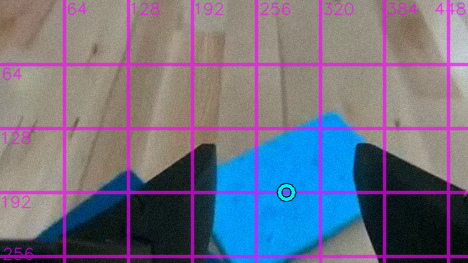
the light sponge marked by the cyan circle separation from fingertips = 106 mm
